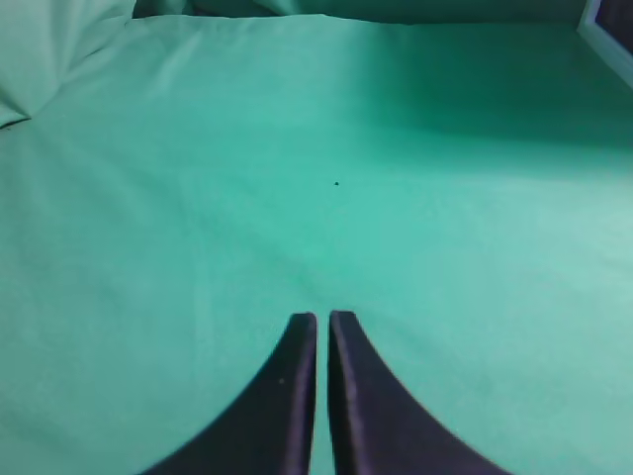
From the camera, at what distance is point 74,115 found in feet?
1.536

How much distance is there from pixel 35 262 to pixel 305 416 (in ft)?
0.984

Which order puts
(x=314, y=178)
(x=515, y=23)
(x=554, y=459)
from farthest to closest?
(x=515, y=23), (x=314, y=178), (x=554, y=459)

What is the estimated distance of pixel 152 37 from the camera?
2.041 ft

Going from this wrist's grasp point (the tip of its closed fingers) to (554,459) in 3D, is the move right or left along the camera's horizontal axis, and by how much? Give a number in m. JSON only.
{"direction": "right", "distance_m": 0.104}

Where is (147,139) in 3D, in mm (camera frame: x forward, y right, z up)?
(436, -150, 73)

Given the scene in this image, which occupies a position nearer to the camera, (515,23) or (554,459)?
(554,459)

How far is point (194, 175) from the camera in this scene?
1.285 feet

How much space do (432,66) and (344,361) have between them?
532 millimetres

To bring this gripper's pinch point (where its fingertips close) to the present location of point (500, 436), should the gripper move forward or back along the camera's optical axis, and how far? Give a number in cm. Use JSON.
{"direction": "forward", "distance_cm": 10.7}

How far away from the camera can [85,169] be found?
39.7 cm

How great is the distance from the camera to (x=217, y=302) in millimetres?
290

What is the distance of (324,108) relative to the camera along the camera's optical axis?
0.485 m

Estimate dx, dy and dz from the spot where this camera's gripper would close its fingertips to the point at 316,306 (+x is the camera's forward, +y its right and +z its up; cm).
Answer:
(16.6, -0.3, -1.8)

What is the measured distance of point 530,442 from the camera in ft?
0.740

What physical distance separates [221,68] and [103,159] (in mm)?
201

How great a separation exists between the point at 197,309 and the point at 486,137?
303mm

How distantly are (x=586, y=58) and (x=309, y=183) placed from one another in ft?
1.380

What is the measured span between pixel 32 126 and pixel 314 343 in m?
0.451

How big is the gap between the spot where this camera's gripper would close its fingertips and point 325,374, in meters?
0.012

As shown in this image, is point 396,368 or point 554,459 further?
point 396,368

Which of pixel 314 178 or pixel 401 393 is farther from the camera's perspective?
pixel 314 178

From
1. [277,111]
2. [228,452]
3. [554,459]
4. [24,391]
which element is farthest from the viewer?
[277,111]

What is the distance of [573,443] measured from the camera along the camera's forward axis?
22.5 centimetres

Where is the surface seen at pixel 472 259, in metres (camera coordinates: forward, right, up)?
(0.319, 0.102, -0.025)

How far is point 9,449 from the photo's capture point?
222 millimetres

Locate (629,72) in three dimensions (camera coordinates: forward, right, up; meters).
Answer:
(0.540, 0.345, 0.164)
